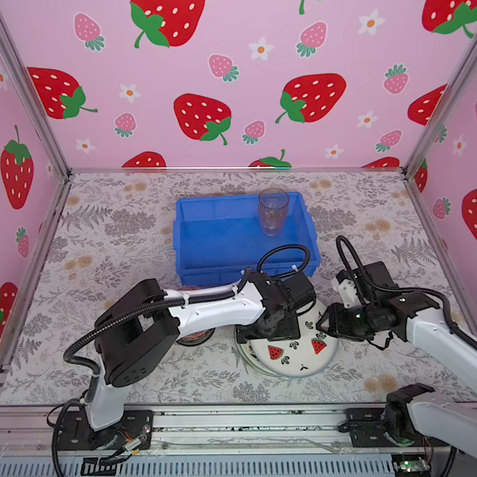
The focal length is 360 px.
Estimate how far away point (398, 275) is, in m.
0.992
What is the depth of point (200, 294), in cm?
54.2
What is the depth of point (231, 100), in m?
1.072
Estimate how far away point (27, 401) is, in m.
0.796
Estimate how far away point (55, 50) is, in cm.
95.3
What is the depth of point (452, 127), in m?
1.089
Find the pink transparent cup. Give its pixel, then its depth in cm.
(273, 202), 104.8 cm
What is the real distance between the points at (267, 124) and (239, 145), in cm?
11.8
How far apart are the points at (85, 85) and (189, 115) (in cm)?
31.0
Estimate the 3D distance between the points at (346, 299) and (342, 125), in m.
0.587
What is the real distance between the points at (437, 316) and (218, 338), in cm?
48.6
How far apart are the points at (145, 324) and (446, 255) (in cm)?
89.2
